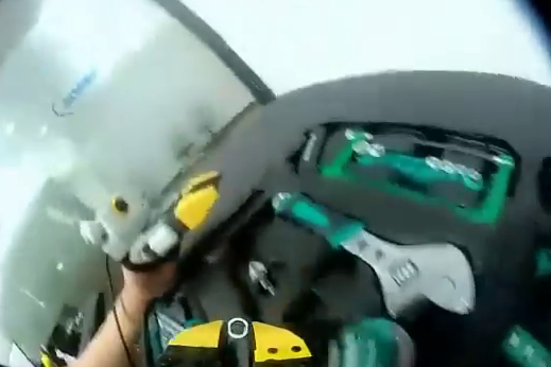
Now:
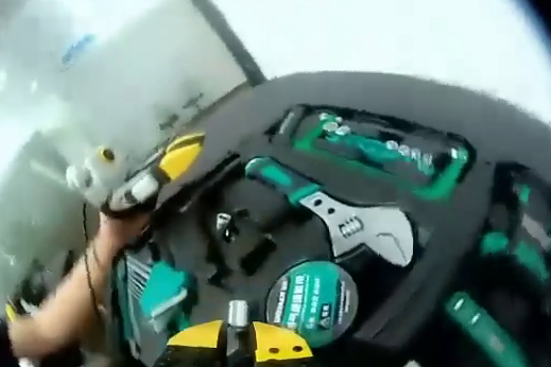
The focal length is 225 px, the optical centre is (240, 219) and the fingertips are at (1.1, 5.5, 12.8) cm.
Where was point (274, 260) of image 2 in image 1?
[320, 316]
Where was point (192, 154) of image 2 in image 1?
[208, 200]
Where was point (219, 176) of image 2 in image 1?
[245, 218]
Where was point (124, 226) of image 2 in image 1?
[149, 279]
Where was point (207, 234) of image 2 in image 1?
[241, 288]
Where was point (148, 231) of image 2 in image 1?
[175, 284]
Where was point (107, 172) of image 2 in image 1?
[122, 225]
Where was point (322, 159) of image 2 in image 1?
[356, 186]
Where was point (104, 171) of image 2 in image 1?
[118, 224]
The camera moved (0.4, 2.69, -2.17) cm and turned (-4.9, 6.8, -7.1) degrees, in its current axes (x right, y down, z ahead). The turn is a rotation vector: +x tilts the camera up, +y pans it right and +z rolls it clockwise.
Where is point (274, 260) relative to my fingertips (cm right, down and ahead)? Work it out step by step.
Match in image 1: (320, 316)
Lens distortion: too large to triangulate
Depth by eye ≈ 15.1 cm
Right of the camera = (x − centre x) × depth ÷ focal length = (274 − 240) × 15.1 ÷ 225 = 2.3 cm
Down from the camera = (y − centre y) × depth ÷ focal length = (260 − 219) × 15.1 ÷ 225 = 2.8 cm
Offset = (right, down, depth) − fingertips = (2.3, 2.8, 15.1) − (1.1, 5.5, 12.8) = (1.2, -2.7, 2.3) cm
Between the fingers? no
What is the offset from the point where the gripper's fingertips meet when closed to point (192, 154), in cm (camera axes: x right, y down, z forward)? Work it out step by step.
Match in image 1: (208, 200)
Lens distortion: too large to triangulate
Depth by eye ≈ 24.7 cm
Right of the camera ≈ -5.6 cm
Down from the camera ≈ -7.5 cm
Offset = (right, down, depth) − fingertips = (-5.6, -7.5, 24.7) − (1.1, 5.5, 12.8) = (-6.7, -13.0, 11.9) cm
Between the fingers? no
